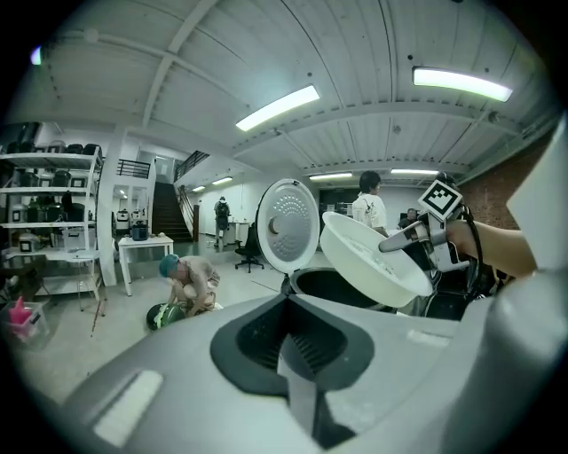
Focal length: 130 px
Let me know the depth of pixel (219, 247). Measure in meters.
Roughly 3.789 m.
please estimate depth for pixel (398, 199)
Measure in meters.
Looks like 3.661 m.
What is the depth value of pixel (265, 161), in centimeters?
363.8 cm from the camera.
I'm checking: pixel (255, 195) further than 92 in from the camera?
yes
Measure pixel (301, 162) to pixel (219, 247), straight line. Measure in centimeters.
It's about 347.7 cm.
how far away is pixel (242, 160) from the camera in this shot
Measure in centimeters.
Estimated at 326.4 cm.
